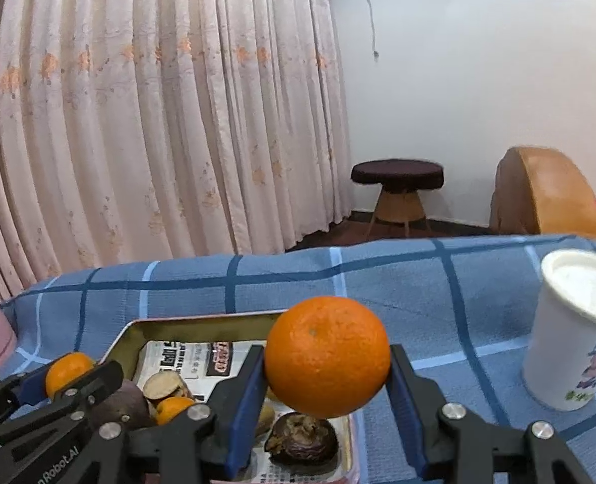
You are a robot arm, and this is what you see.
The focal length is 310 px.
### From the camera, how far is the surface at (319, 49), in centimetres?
The range from the camera to the surface at (319, 49) is 194.0 centimetres.

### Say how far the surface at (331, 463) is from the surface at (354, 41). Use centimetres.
The vector from the surface at (331, 463) to the surface at (354, 41) has a length of 262.4 centimetres.

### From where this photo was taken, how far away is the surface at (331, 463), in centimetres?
The distance from the camera to the surface at (331, 463) is 15.0 centimetres.

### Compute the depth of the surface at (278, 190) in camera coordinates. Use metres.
Along the camera's viewing axis, the surface at (278, 190) is 1.886 metres out.

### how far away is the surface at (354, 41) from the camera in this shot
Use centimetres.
Along the camera's viewing axis, the surface at (354, 41) is 206.6 centimetres out.

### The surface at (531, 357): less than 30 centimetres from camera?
Yes

